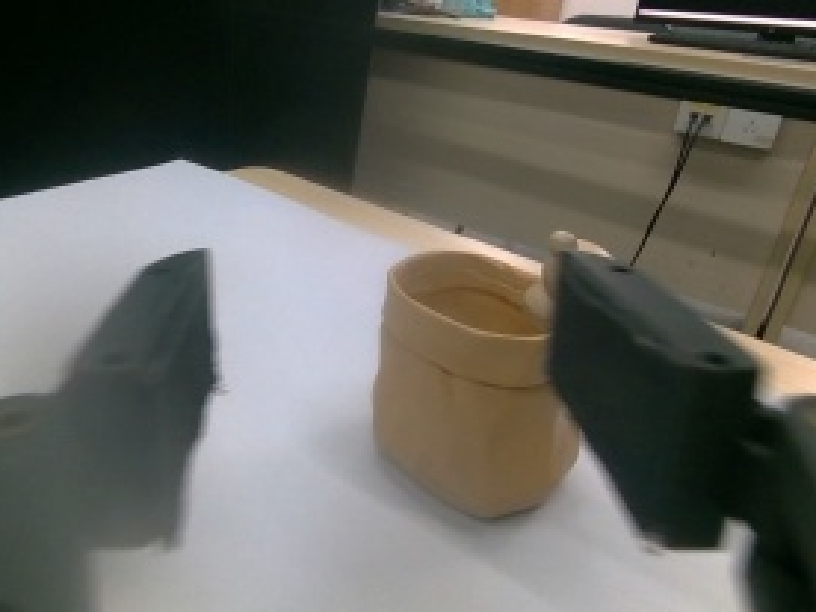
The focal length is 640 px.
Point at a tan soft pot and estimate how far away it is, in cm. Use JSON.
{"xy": [474, 430], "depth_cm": 22.7}
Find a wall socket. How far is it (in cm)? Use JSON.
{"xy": [740, 128], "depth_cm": 121.6}
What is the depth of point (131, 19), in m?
1.349
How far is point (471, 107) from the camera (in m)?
1.604
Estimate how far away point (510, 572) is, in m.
0.221
